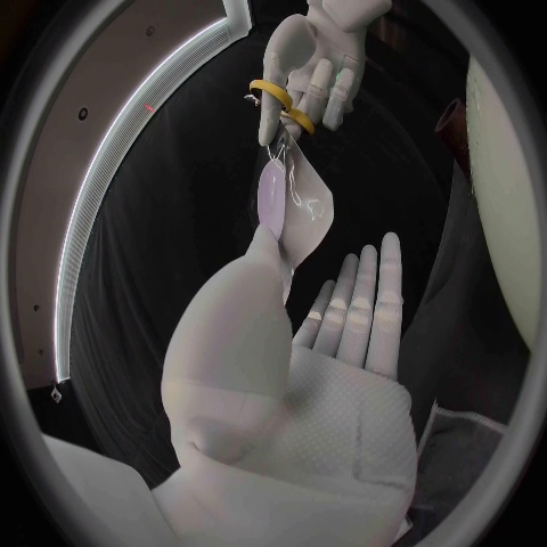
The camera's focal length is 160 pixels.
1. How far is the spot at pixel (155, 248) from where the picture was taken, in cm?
Somewhere near 53.7 centimeters.
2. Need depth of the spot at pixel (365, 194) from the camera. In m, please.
The camera is 0.480 meters from the spot at pixel (365, 194).
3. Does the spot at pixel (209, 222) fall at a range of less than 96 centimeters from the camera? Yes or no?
yes
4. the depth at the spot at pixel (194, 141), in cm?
55.5 centimeters, roughly.
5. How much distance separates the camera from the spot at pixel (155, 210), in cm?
About 54.8 centimeters from the camera.
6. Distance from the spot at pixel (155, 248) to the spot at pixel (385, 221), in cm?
Roughly 91.0 centimeters.
